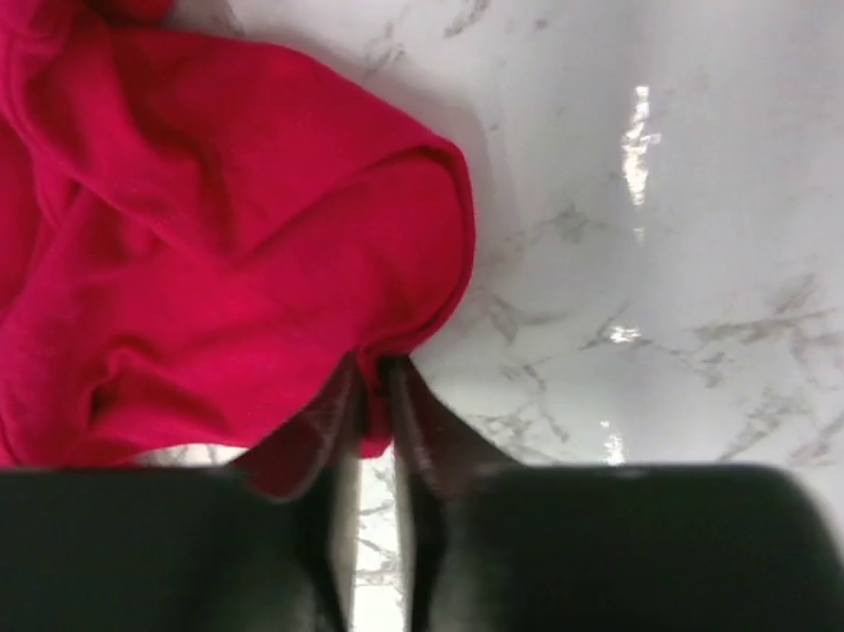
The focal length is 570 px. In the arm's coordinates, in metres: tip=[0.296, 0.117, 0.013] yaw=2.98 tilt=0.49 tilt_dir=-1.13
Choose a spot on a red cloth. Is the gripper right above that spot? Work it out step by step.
Red cloth: at (175, 220)
Spot straight below the gripper: (375, 365)
Offset right in the image ~ -0.045 m
Offset up in the image ~ 0.040 m
Image right, in the arm's axes = (cos(yaw), sin(yaw)) = (cos(2.98), sin(2.98)) = (-0.987, 0.161)
Image up, in the arm's axes = (-sin(yaw), cos(yaw)) = (-0.161, -0.987)
Move = offset right * image right + offset up * image up = -0.045 * (-0.987, 0.161) + 0.040 * (-0.161, -0.987) = (0.038, -0.047) m
Target = tip + move = (0.296, 0.117) + (0.038, -0.047) = (0.334, 0.070) m
Length of the move = sqrt(0.038**2 + (-0.047)**2) = 0.060 m
Lined up (within 0.02 m)? 0.060 >= 0.02, so no
